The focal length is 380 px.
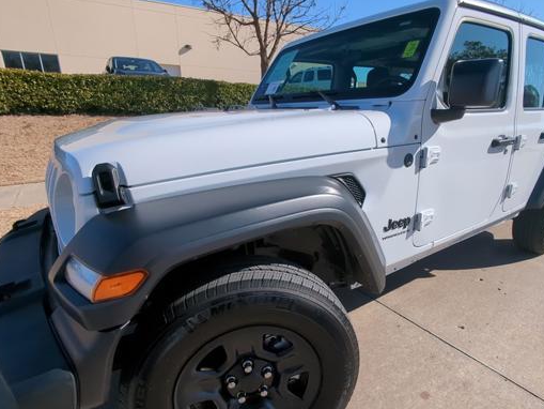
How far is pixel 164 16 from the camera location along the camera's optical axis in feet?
74.7

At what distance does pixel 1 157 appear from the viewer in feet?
26.2

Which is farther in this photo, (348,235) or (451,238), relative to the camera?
(451,238)

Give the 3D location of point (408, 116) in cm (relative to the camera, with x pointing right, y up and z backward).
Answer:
(72, 46, -195)

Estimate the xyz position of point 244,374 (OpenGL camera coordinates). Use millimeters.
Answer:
(-110, -691, -1527)

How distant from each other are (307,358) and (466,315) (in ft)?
5.58

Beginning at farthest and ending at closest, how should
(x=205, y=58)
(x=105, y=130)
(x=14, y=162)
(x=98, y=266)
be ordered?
(x=205, y=58) > (x=14, y=162) > (x=105, y=130) > (x=98, y=266)

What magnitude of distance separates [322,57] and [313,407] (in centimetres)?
227

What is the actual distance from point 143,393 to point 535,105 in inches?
130

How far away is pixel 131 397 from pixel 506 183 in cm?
280

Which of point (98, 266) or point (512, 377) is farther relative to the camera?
point (512, 377)

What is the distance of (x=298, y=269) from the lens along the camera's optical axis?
5.34 feet

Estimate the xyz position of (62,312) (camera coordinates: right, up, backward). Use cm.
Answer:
(-78, -41, -147)

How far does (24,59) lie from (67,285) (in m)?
23.0

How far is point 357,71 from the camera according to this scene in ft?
7.92

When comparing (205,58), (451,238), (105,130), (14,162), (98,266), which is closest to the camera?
(98,266)

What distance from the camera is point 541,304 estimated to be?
2756 millimetres

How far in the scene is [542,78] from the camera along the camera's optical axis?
2.96 m

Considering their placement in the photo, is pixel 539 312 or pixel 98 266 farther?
pixel 539 312

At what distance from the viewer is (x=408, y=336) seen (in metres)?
2.46

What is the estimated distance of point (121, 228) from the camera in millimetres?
1242

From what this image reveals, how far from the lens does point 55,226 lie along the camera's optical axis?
6.31 feet

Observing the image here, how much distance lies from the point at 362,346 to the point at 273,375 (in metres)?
1.05
